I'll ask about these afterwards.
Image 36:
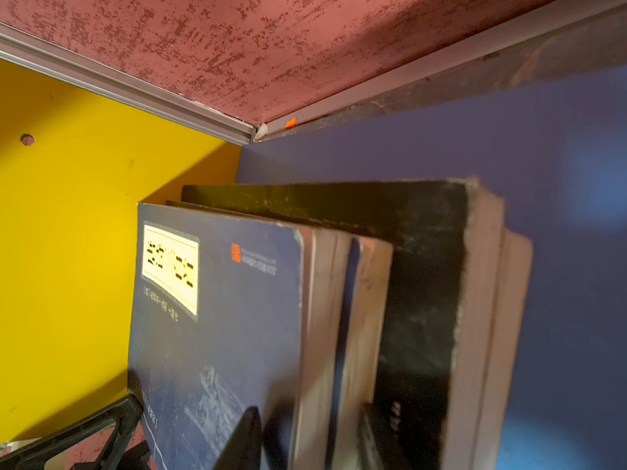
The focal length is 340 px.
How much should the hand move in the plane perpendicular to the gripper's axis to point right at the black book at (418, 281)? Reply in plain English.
Centering the claw on the black book at (418, 281) means moving it 3.0 cm right and 4.0 cm up.

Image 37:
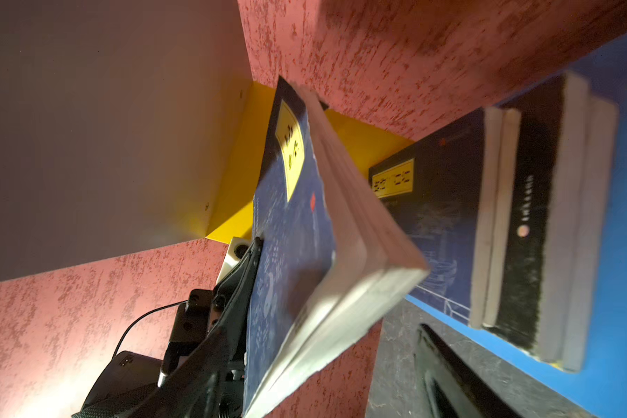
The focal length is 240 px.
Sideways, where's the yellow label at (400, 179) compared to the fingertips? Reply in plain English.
In the left-right direction, the yellow label at (400, 179) is displaced from the claw by 9.0 cm right.

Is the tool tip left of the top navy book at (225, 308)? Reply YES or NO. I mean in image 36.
NO

